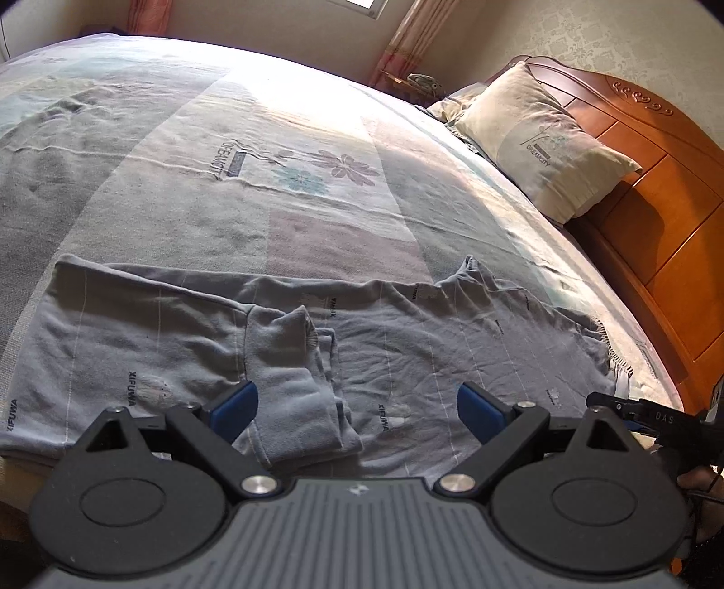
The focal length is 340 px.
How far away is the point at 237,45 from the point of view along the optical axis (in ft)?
5.622

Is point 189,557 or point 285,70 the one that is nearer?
point 189,557

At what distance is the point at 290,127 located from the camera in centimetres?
50.1

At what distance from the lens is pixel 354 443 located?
175 millimetres

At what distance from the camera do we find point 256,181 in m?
0.342

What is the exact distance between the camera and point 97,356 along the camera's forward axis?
0.478 ft

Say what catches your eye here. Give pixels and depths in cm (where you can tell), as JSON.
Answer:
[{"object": "pillow", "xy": [543, 135], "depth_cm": 82.9}, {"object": "bed", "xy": [316, 150], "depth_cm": 47.1}, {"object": "headboard", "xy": [655, 190]}]

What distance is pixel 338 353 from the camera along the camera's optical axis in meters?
0.222

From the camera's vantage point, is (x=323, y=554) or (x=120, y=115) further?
(x=120, y=115)

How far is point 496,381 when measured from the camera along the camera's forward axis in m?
0.273

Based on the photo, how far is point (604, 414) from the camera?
3.05 inches

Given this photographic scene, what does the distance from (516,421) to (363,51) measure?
263.3cm

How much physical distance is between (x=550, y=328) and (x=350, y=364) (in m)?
0.301

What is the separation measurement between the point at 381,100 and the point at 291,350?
1.241 m

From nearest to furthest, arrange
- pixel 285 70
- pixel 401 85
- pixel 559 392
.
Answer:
pixel 559 392, pixel 285 70, pixel 401 85

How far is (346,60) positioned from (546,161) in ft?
6.172

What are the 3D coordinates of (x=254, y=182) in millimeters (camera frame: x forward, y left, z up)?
(337, 112, 134)

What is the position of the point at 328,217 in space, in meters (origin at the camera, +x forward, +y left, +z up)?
(0.347, 0.032, 0.093)
